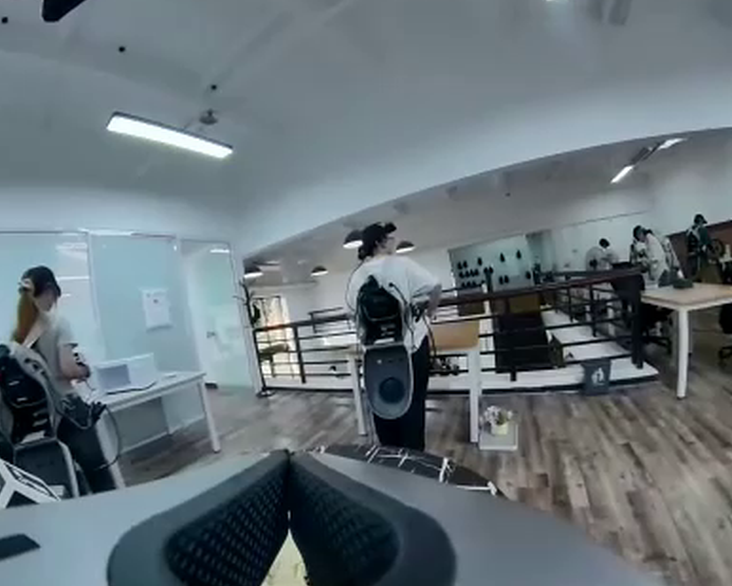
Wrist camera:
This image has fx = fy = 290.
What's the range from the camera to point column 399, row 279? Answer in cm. Depth: 183.2 centimeters.
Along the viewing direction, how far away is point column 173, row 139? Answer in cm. It's roughly 205.1 centimeters from the lens.
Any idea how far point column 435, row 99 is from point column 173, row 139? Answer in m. The distance is about 2.814 meters.
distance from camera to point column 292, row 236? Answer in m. I'd say 3.817 meters.
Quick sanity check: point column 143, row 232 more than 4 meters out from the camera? no
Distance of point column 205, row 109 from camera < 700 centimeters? yes
